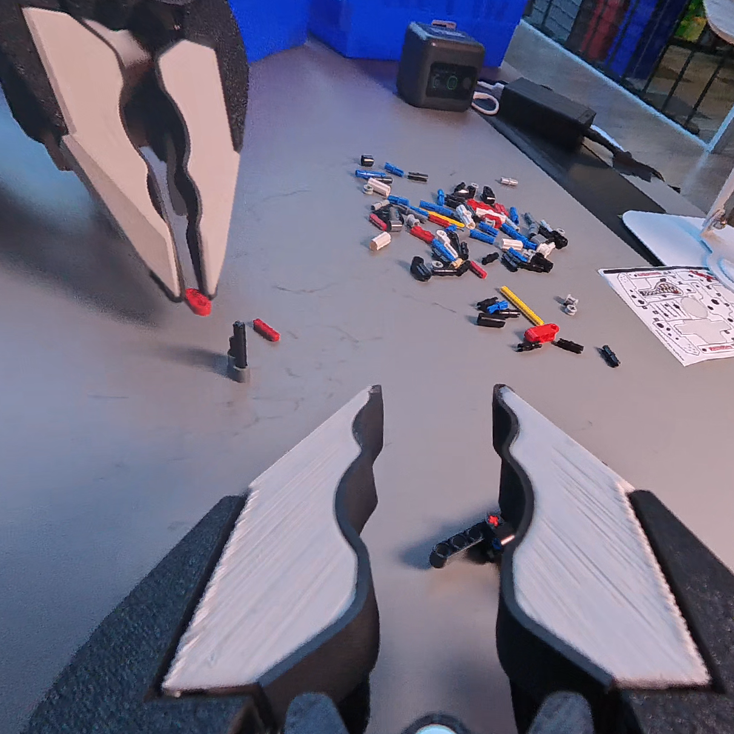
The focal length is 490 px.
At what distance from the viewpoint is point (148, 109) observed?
0.841ft

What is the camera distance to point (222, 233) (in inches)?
9.44

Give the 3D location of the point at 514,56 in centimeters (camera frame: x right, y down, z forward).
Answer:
(117.6, -230.1, 398.7)

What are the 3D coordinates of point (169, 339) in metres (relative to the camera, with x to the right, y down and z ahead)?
(-0.088, -0.009, 0.249)

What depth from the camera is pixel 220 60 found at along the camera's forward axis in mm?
245

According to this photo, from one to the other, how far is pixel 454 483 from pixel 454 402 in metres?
0.05

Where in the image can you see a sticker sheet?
(691, 316)

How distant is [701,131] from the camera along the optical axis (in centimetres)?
370.2

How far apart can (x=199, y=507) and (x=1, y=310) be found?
13.3 centimetres

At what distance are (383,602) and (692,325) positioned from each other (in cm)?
31.7

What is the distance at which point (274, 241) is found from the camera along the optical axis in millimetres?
324

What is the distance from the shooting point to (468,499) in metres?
0.20

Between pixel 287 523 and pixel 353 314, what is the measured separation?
0.679ft

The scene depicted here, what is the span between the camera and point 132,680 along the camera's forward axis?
0.06 meters

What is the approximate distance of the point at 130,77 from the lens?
0.820 ft

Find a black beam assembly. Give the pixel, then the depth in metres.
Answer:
(467, 540), 0.178 metres
